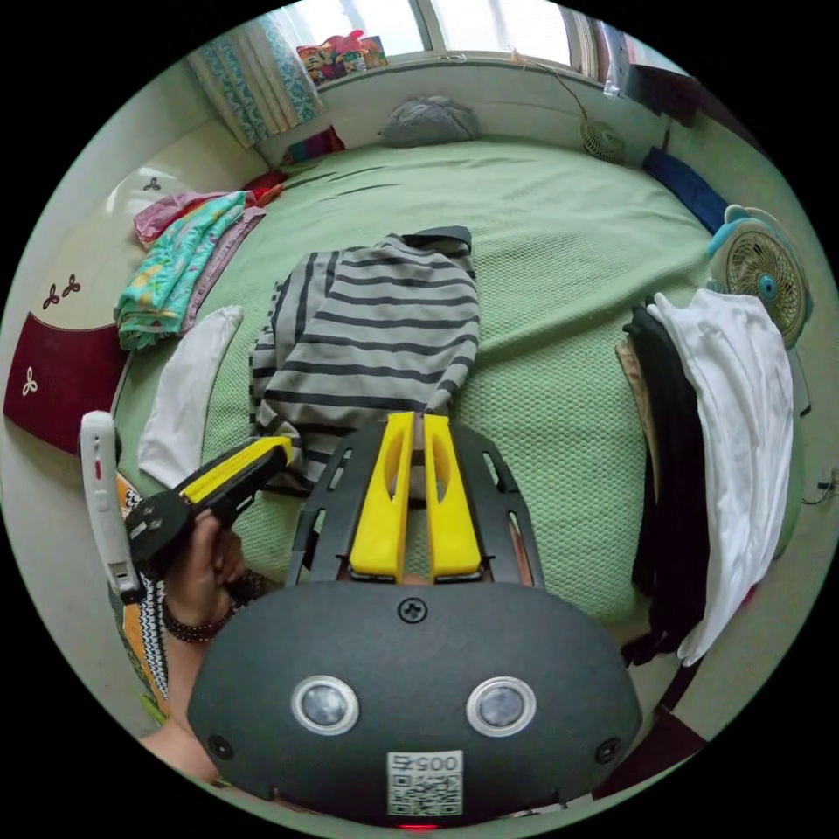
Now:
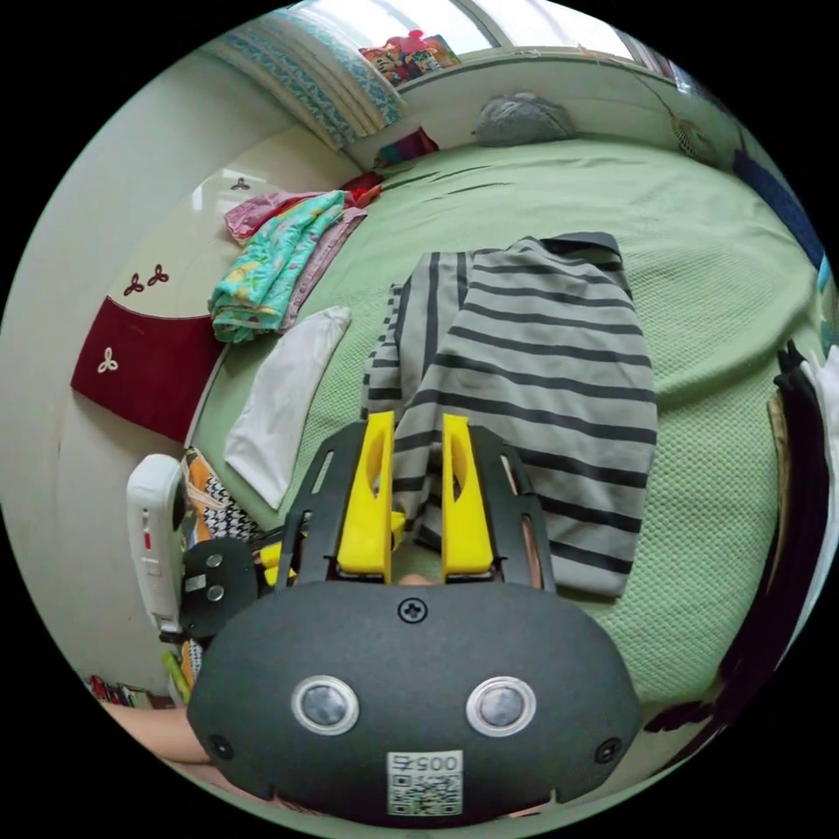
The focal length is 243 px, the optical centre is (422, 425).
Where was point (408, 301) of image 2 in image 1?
[286, 294]
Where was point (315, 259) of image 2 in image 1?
[214, 260]
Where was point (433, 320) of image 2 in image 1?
[302, 308]
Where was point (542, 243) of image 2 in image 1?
[402, 239]
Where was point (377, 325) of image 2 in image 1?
[263, 318]
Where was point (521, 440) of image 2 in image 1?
[367, 391]
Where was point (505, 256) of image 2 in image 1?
[368, 252]
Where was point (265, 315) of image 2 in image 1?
[166, 318]
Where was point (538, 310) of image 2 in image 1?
[388, 294]
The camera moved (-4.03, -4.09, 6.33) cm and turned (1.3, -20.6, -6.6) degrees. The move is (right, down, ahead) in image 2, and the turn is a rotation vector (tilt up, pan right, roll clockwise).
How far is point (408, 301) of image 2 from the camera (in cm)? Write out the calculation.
Match in image 1: (286, 294)
Lens distortion: too large to triangulate
Depth ≈ 26.1 cm
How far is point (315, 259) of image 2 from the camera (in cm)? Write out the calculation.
Match in image 1: (214, 260)
Lens distortion: too large to triangulate
Depth ≈ 57.4 cm
